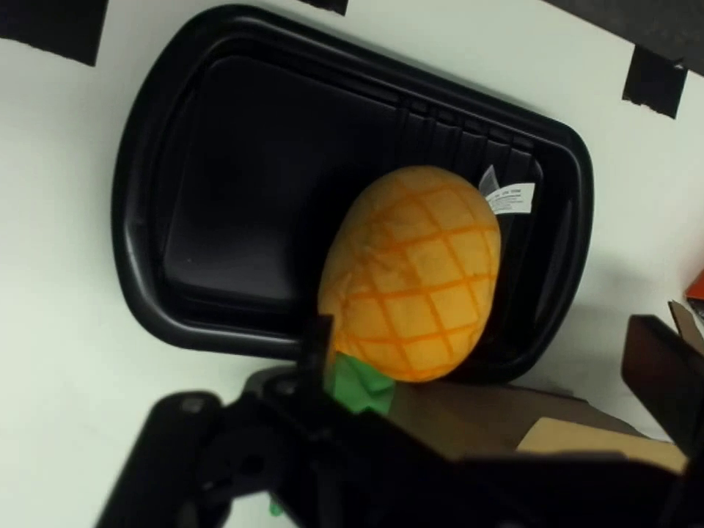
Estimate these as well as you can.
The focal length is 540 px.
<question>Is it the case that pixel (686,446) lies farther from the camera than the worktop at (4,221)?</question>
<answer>nope</answer>
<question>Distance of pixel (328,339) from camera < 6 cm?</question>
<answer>nope</answer>
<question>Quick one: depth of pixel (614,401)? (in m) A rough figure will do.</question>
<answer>about 0.38 m</answer>
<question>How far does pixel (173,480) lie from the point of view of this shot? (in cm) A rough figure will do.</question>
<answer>about 9 cm</answer>
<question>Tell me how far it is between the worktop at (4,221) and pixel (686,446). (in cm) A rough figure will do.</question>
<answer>about 27 cm</answer>
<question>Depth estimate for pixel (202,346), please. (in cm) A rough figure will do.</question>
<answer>about 26 cm</answer>
